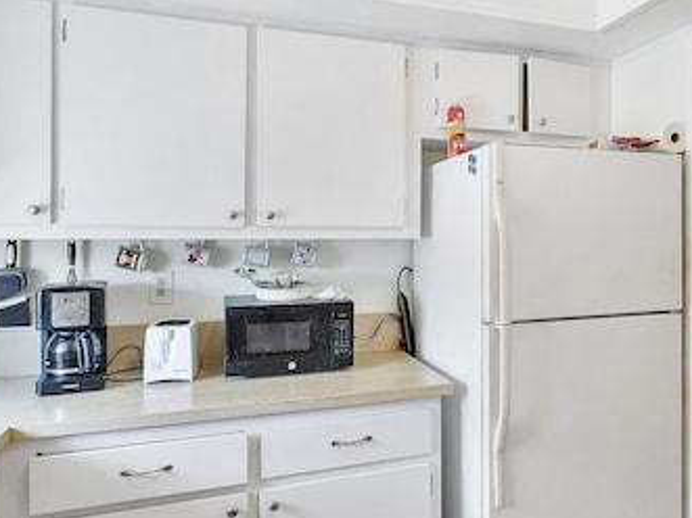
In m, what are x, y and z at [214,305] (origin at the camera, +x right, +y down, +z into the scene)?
(-0.48, 0.18, 2.40)

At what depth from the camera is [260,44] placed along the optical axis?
2135 millimetres

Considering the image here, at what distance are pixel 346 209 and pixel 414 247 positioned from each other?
43cm

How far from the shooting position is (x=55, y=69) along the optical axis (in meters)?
2.03

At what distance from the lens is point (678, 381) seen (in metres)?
1.99

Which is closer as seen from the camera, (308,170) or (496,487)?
(496,487)

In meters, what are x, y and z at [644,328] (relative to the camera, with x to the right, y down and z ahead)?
(1.03, 0.24, 1.94)

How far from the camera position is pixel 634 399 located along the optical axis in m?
1.94

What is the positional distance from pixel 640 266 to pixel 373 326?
1.10m

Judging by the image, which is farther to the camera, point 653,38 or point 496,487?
point 653,38

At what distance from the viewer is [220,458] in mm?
1815

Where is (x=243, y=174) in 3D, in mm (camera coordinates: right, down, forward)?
(-336, -294, 2142)

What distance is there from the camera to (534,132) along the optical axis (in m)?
2.35

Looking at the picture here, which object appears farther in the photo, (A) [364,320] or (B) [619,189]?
(A) [364,320]

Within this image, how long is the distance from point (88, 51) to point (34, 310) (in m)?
0.89

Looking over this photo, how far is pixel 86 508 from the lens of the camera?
1.77m

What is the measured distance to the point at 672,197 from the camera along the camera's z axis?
1.95m

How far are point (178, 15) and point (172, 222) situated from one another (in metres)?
0.70

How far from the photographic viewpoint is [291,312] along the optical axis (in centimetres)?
214

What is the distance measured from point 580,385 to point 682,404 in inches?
18.8

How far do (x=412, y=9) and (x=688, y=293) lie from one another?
139 cm
